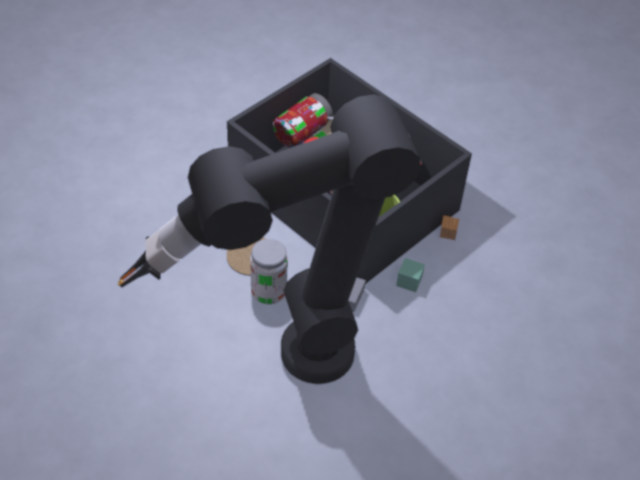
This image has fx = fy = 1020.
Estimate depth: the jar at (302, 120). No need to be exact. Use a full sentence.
In this image, the depth of the jar at (302, 120) is roughly 7 feet.
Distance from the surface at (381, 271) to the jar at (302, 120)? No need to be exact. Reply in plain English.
Straight-line distance, the jar at (302, 120) to the surface at (381, 271): 1 foot.
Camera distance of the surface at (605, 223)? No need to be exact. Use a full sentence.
The surface at (605, 223) has a depth from the camera of 7 feet.
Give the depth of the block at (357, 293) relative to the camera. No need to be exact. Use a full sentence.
Measured from the camera, the block at (357, 293) is 6 feet away.
